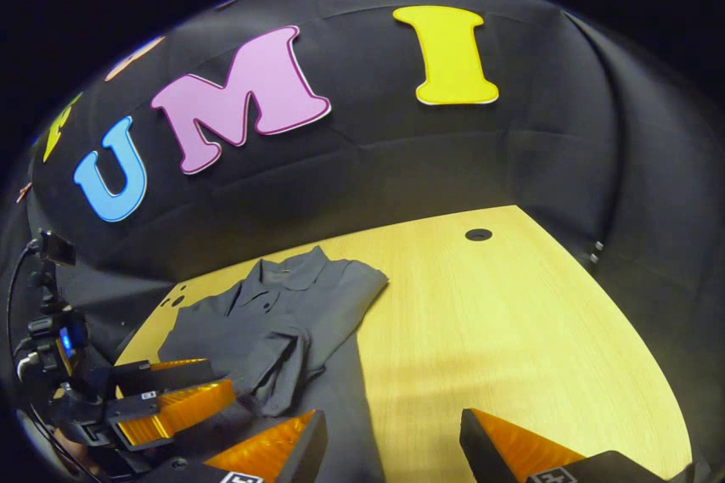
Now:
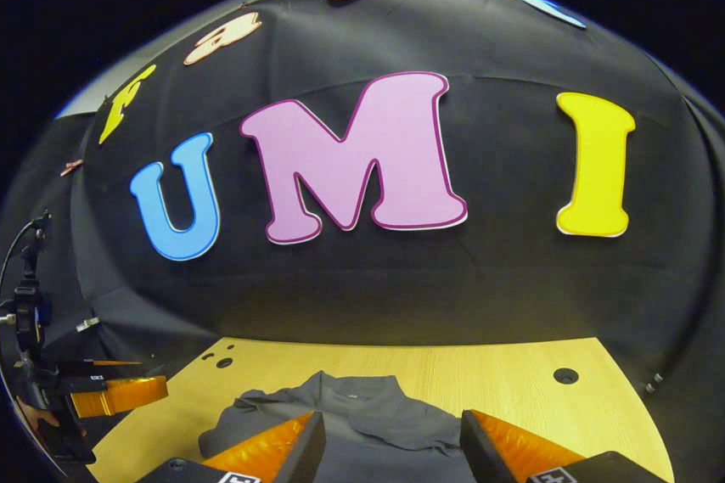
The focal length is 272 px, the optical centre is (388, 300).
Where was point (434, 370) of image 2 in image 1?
[350, 251]
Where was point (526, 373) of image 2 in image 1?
[438, 237]
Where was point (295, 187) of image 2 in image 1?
[196, 128]
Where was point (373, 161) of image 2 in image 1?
[249, 93]
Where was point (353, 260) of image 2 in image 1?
[252, 167]
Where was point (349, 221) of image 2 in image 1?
[240, 138]
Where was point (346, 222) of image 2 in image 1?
[238, 140]
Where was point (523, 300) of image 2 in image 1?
[413, 172]
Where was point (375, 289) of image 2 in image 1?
[277, 189]
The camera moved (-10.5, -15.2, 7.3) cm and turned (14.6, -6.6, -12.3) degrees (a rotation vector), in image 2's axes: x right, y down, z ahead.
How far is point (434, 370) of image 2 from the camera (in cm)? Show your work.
Same point in image 1: (350, 251)
Lens distortion: too large to triangulate
Estimated depth ≈ 57.6 cm
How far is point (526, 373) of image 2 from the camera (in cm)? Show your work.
Same point in image 1: (438, 237)
Lens distortion: too large to triangulate
Estimated depth ≈ 51.2 cm
